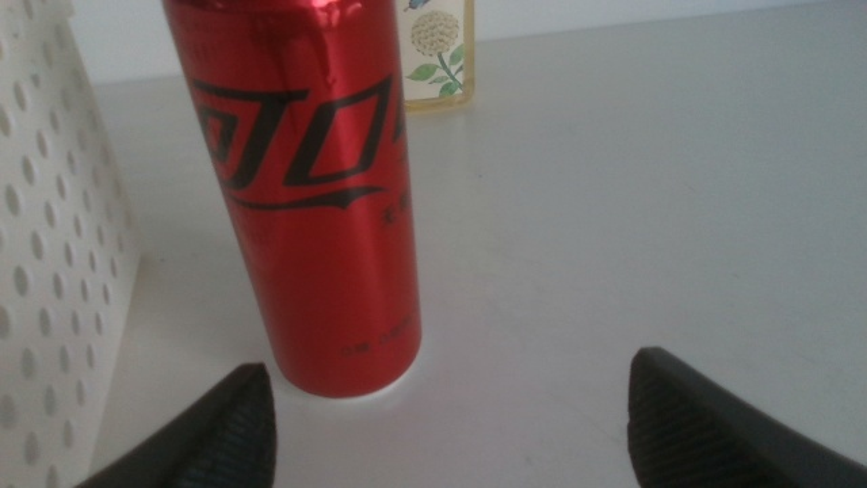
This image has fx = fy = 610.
The TCP must translate sideways to align with the can near (x=319, y=190), by 3.4 cm left.
The approach-axis offset between the TCP and the can near (x=319, y=190) is 5.6 cm.
To be aimed dead at the tea bottle near (x=442, y=53), I should move in my camera view up.
The along-axis distance from the fingertips to the tea bottle near (x=442, y=53) works out to 28.5 cm.
In the tool frame, the up-or-down offset from the tool line to the can near (x=319, y=190) is 2.7 cm up.
